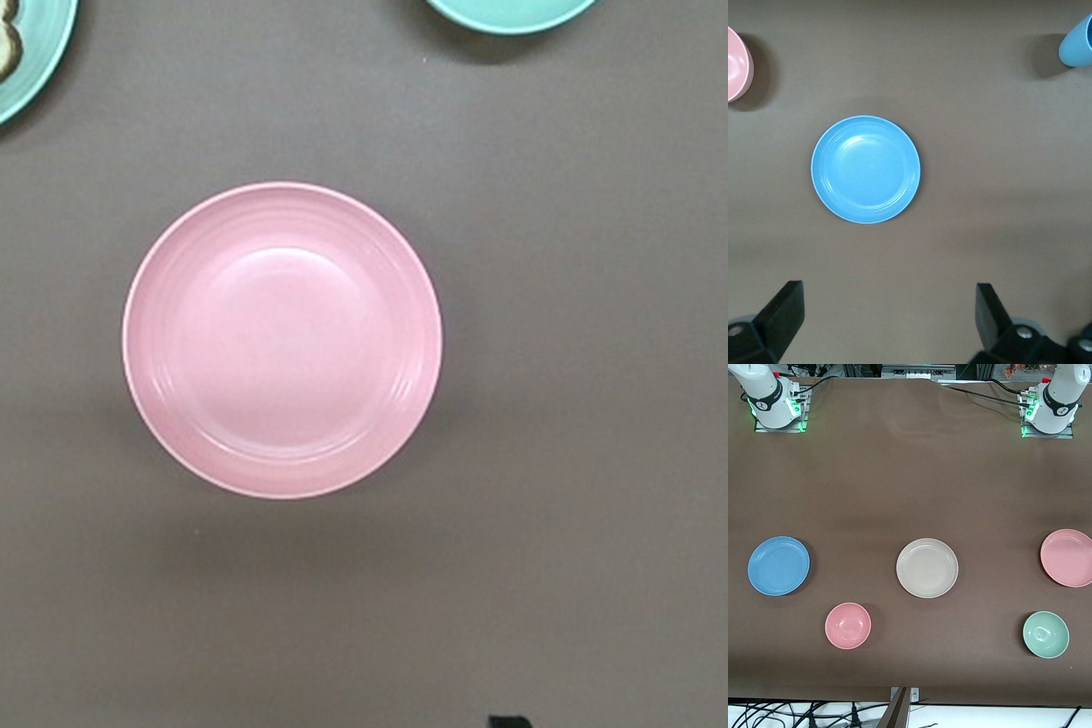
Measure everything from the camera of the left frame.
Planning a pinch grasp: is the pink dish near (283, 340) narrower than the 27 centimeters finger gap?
yes
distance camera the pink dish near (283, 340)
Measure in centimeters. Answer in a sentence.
The camera sees the pink dish near (283, 340) at a depth of 53.9 centimeters.
